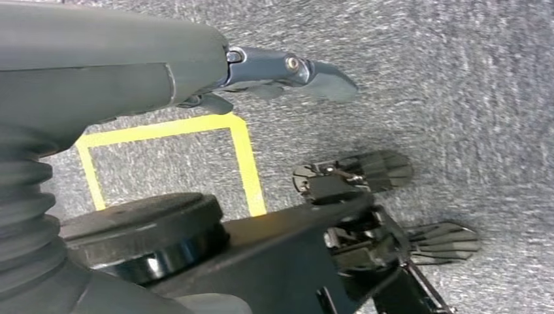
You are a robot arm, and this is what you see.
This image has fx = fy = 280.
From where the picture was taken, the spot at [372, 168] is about 40.2 centimetres away.
